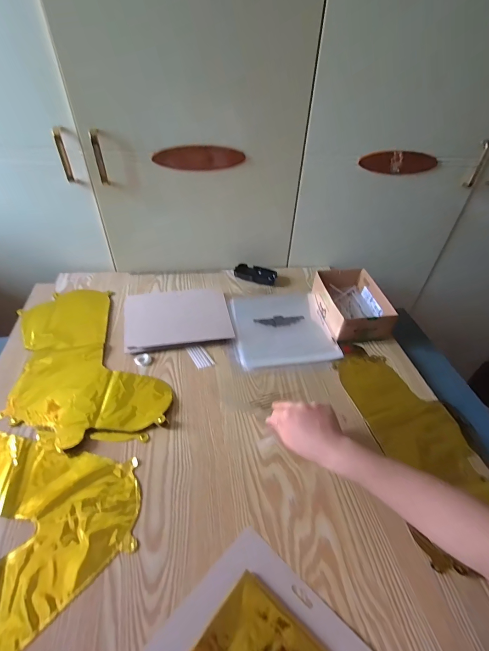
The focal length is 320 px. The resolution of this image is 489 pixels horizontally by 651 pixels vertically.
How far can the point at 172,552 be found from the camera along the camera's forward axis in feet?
1.297

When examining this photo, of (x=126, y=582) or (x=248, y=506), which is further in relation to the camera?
(x=248, y=506)

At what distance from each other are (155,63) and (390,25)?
0.594 metres

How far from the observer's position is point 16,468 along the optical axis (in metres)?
0.464

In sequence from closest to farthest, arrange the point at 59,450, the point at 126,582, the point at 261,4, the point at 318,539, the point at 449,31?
the point at 126,582 < the point at 318,539 < the point at 59,450 < the point at 261,4 < the point at 449,31

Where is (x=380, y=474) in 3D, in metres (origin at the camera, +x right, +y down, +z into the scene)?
(0.163, 0.178, 0.373)

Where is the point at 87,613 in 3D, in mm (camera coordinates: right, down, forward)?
(-176, 323, 352)

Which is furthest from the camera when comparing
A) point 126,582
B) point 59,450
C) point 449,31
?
point 449,31

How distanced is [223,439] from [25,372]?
14.97 inches

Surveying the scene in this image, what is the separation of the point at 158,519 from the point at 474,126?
1.059 meters

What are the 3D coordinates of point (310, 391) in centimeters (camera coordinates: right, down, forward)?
(12.4, 12.5, 59.7)

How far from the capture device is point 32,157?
2.578 ft

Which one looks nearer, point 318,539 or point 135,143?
point 318,539

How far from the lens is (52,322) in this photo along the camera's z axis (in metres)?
0.697

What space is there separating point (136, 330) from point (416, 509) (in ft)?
1.845

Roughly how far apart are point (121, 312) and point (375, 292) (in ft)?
1.931

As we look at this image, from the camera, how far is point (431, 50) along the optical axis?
0.767 metres

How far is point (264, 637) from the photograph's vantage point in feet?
1.087

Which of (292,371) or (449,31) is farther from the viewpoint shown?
(449,31)

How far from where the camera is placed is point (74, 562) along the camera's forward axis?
0.385 metres

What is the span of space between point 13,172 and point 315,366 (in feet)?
2.764

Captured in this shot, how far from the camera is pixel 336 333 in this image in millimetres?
678

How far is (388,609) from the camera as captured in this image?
361mm
